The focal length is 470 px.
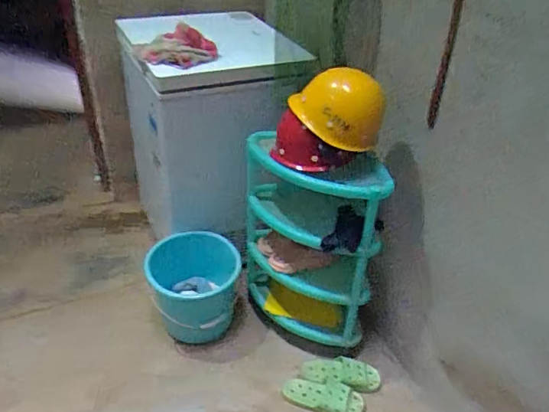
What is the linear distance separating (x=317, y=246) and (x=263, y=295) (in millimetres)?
372

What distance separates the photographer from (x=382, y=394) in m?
1.395

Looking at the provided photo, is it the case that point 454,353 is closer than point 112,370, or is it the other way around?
point 454,353

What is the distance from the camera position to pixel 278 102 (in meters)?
1.407

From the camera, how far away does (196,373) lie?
4.866ft

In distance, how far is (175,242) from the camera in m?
1.537

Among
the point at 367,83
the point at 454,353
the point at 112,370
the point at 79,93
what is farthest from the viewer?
the point at 79,93

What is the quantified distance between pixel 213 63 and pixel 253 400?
39.45 inches

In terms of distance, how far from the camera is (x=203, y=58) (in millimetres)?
1324

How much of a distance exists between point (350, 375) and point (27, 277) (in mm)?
1223

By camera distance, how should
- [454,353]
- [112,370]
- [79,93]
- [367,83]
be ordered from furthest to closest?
[79,93], [112,370], [454,353], [367,83]

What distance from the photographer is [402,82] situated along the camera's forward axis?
1.113 meters

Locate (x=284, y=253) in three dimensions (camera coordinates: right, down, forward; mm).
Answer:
(28, 142, 1398)

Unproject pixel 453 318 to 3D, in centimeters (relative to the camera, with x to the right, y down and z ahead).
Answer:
(52.0, 32.7, 136.1)

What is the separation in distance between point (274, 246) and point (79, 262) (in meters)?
0.850

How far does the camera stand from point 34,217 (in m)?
2.122

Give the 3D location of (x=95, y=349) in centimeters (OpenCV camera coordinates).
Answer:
(-60.6, 48.4, 158.5)

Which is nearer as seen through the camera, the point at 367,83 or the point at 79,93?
the point at 367,83

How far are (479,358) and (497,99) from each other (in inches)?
27.99

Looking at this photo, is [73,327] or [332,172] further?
[73,327]

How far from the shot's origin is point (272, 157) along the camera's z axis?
1.256 meters

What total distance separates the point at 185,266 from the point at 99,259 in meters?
0.448

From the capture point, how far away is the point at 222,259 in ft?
5.092
